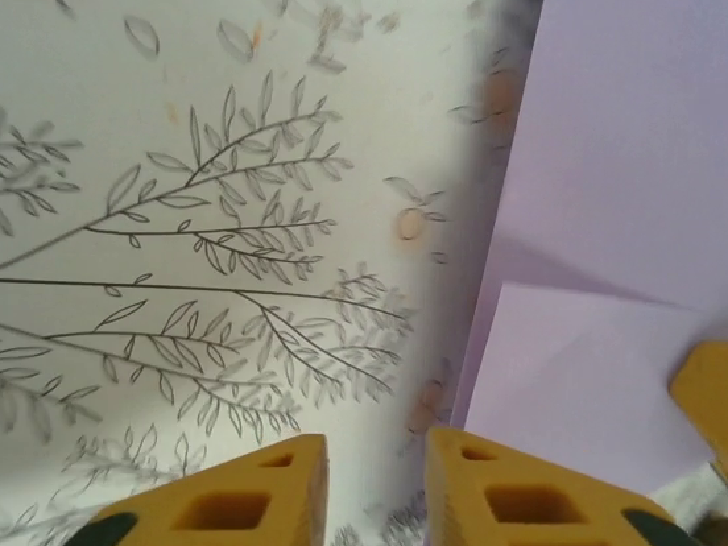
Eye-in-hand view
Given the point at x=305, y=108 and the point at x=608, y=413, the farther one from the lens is the point at x=608, y=413.
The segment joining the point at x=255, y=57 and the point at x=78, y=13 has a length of 0.029 metres.
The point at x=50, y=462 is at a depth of 0.092 metres.
